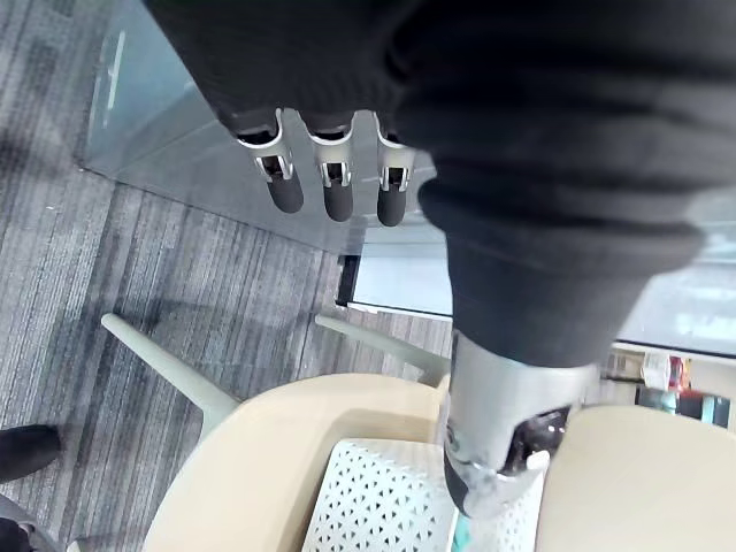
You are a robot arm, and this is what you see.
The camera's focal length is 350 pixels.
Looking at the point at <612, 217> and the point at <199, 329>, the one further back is the point at <199, 329>.
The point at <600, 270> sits 56 mm from the camera.
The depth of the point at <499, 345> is 75 mm.
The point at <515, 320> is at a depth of 68 mm.
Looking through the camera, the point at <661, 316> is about 428 mm away.
